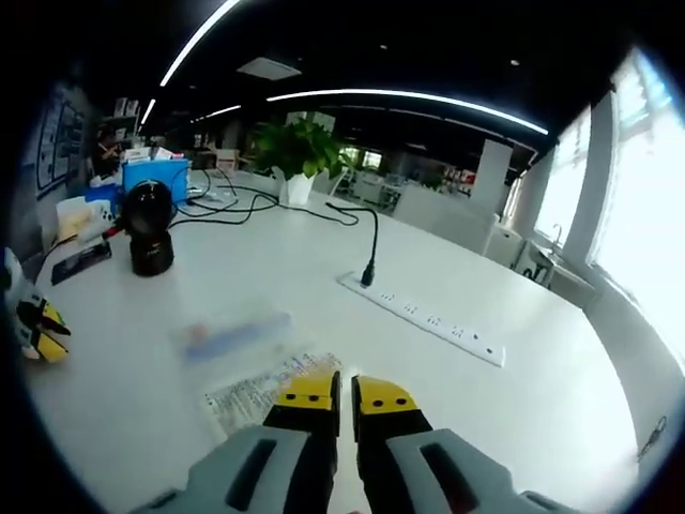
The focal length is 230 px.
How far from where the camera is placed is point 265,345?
0.714ft

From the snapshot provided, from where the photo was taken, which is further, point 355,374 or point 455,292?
point 455,292

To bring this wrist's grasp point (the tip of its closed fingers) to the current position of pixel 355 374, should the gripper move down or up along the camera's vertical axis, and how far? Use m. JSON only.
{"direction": "down", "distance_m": 0.057}

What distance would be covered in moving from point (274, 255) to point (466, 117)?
15.776 ft

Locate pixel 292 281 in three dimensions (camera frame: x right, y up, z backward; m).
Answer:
(-0.097, -0.027, -0.345)

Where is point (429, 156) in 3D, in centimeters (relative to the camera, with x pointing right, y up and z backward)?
(173.8, 248.4, -466.4)

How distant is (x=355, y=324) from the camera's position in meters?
0.29

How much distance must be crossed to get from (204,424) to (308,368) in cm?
11.8

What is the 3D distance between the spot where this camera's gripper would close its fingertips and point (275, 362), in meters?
0.12

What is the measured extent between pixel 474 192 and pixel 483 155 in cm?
89.6

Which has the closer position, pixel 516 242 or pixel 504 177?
pixel 516 242

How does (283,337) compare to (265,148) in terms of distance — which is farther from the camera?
(265,148)

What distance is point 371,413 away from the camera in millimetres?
71

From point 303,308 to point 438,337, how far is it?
0.19 metres

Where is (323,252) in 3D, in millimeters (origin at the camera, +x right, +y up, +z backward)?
(-65, 24, -471)

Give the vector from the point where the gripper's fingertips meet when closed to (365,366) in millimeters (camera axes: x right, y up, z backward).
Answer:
(0, -55, -97)

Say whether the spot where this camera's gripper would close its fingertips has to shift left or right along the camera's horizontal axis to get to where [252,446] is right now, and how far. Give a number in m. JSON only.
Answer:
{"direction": "left", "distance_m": 0.041}

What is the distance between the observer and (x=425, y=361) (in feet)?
0.82

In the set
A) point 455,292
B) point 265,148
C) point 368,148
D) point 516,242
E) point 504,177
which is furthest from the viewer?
point 368,148

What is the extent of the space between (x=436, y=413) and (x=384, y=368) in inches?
3.01

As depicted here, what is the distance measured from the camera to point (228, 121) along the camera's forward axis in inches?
167.17

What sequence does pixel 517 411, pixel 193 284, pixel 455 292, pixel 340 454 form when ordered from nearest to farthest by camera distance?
pixel 340 454, pixel 517 411, pixel 193 284, pixel 455 292

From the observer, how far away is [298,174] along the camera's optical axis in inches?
27.88

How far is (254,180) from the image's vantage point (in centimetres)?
111.2

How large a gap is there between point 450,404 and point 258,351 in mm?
209

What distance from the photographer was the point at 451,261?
61.1 centimetres

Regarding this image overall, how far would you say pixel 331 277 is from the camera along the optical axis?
38.2cm
